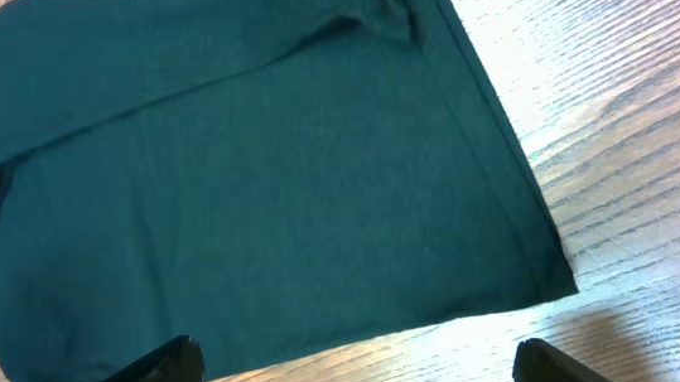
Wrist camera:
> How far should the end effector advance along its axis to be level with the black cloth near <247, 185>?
Around 7.4 inches
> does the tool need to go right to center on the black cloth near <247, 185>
No
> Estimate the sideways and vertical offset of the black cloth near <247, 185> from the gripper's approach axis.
Left 3.0 inches, then down 1.2 inches
